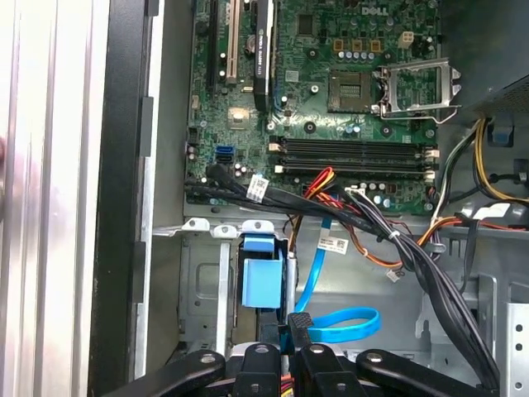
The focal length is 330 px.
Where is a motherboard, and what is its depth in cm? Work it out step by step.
Position in the image: (298, 90)
Edges: (190, 98), (435, 107)
Apparent span = sqrt((435 - 190)^2 + (107 - 98)^2) = 245 px
Physical span: about 23.2 cm
Distance from the camera = focal length * physical span / apparent span = 330 * 23.2 / 245 = 31.2 cm
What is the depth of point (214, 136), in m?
0.323
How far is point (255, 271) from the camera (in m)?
0.180
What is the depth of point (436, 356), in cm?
31.0
